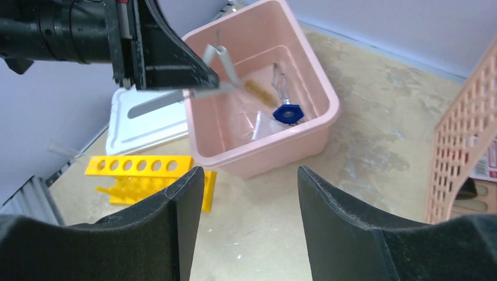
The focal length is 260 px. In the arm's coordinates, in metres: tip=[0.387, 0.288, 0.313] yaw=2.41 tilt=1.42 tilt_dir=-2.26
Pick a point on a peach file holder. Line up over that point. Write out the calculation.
Peach file holder: pixel (468, 121)
Where the gripper would land: (308, 243)
Error right in the image ≈ 0.207 m
Error up in the image ≈ 0.103 m
Image right, in the arm's axes = (cos(yaw), sin(yaw)) = (cos(2.41), sin(2.41)) = (-0.744, 0.668)
Image up, in the arm's axes = (-sin(yaw), cos(yaw)) = (-0.668, -0.744)
Move = error right × image right + error up × image up = 0.207 × (-0.744, 0.668) + 0.103 × (-0.668, -0.744) = (-0.223, 0.062) m
Target = tip + move = (0.387, 0.288) + (-0.223, 0.062) = (0.164, 0.350) m
Distance to move = √((-0.223)² + 0.062²) = 0.231 m
Lined up already (within 0.02 m)? 0.231 ≥ 0.02, so no
